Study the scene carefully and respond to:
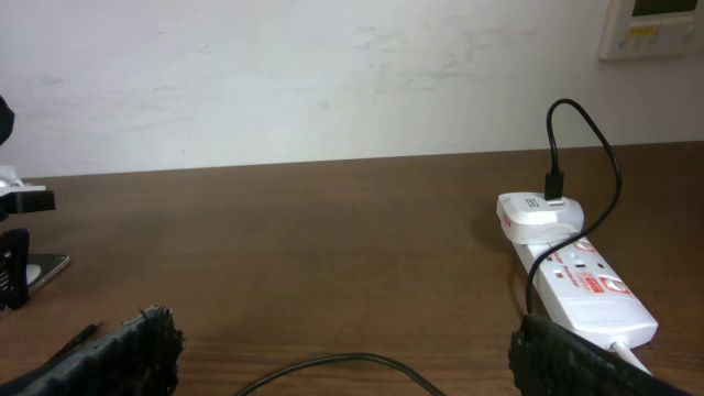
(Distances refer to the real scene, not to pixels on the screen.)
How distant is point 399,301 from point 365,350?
6.1 cm

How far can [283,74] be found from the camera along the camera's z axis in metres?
0.57

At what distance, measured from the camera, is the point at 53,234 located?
0.49 m

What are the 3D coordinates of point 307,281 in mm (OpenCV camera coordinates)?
(-43, 87, 369)

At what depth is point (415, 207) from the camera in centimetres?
47.9

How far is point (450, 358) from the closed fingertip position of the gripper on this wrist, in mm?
219

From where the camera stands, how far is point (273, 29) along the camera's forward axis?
542mm

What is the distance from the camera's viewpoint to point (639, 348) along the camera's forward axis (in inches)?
10.64

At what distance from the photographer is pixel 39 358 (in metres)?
0.31

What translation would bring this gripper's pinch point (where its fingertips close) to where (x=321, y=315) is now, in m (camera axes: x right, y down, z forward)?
(-0.025, 0.073, 0.231)

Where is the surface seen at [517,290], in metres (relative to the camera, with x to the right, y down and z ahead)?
(0.158, 0.088, 0.332)

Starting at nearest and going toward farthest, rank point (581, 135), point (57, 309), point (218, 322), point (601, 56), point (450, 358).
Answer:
point (450, 358) < point (218, 322) < point (57, 309) < point (601, 56) < point (581, 135)

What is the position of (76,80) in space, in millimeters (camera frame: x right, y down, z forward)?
(-459, -195, 595)

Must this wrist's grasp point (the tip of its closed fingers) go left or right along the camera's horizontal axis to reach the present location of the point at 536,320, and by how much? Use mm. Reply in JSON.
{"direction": "right", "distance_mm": 46}

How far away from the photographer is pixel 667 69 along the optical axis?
0.54 meters

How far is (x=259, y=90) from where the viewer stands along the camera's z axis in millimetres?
587

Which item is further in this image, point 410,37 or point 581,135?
point 581,135

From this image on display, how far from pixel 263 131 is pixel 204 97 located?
0.11m

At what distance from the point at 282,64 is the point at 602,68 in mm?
495

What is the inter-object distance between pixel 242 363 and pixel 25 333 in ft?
0.73

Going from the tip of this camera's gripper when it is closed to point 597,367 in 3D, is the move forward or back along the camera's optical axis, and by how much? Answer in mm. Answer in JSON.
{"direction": "back", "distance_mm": 29}

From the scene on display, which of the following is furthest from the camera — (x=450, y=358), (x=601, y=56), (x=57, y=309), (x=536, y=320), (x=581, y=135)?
(x=581, y=135)

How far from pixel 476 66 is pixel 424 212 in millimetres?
259

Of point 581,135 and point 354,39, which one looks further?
point 581,135

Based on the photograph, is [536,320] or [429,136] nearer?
[536,320]

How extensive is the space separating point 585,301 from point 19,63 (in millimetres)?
850

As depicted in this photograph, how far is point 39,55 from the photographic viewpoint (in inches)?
22.78
